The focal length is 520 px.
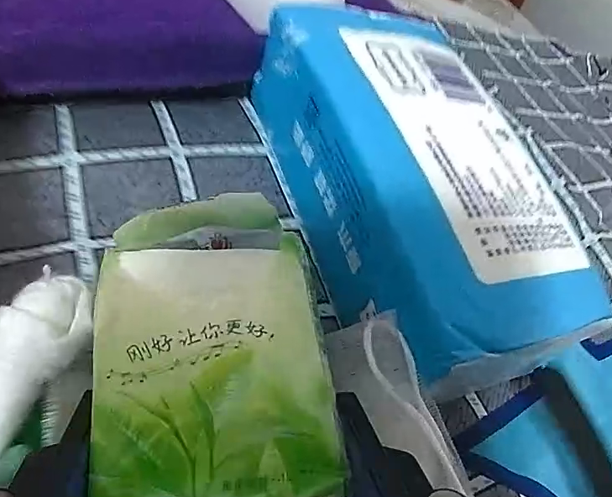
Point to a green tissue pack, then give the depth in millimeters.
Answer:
(216, 394), 100 millimeters

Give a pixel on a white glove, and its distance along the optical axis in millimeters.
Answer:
(30, 354), 110 millimeters

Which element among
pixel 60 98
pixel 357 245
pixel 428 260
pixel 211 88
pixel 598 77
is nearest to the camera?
pixel 428 260

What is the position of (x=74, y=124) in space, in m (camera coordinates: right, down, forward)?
(-0.093, -0.052, 0.192)

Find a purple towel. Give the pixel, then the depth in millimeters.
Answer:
[102, 1], 247 millimeters

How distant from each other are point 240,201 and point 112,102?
0.360 ft

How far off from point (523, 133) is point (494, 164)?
142mm

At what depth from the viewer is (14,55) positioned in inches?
6.47

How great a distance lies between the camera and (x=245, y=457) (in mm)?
95

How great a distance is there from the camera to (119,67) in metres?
0.190

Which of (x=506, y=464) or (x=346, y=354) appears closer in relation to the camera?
(x=346, y=354)

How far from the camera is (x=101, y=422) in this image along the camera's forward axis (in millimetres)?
91

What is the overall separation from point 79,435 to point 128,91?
0.526 ft

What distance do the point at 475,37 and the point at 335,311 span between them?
32.5cm

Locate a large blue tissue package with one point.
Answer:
(421, 186)

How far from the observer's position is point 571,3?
57.9cm

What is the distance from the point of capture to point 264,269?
12.3 centimetres

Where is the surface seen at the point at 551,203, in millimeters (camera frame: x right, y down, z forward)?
(92, -17, 176)

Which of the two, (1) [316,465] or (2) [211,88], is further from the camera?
(2) [211,88]

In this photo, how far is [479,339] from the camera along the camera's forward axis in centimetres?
13.0

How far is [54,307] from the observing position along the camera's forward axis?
0.389ft
